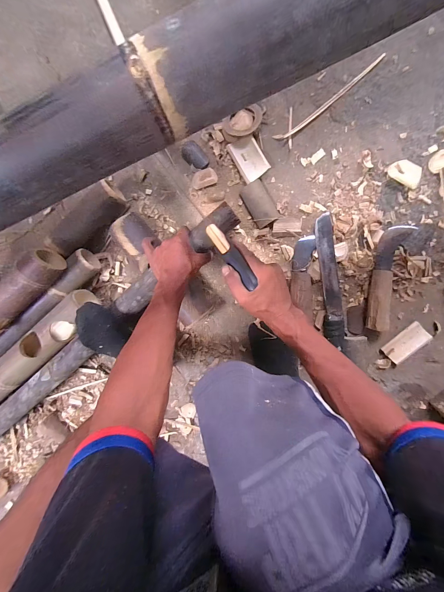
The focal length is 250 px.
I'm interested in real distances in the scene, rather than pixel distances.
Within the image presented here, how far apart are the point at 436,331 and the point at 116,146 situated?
0.683m

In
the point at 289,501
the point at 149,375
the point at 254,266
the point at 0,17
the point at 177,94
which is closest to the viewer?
the point at 289,501

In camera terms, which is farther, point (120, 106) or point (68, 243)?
point (68, 243)

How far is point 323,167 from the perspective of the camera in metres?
0.545

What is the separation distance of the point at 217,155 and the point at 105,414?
1.756 ft

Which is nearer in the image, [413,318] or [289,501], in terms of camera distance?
[289,501]

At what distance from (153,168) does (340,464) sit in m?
0.617

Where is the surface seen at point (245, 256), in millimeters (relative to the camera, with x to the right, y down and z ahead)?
(37, -62, 400)

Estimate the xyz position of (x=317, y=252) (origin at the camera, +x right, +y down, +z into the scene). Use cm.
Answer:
(21.2, -9.6, 56.0)

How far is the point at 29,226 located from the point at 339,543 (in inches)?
30.28

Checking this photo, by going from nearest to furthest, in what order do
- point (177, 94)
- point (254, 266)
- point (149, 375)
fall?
point (177, 94) < point (149, 375) < point (254, 266)

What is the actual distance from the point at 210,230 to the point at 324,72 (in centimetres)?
42.0

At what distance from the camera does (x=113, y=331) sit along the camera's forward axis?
526mm

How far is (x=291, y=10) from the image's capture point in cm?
17.5

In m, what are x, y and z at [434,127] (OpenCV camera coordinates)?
(0.426, -0.338, 0.506)

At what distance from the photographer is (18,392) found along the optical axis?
0.608m

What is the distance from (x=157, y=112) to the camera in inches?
8.07

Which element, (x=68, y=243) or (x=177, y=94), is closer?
(x=177, y=94)

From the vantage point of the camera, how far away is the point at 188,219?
579 millimetres

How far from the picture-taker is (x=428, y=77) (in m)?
0.497

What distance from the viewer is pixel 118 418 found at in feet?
0.970

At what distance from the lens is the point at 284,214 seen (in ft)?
1.848

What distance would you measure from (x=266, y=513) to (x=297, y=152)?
0.605m
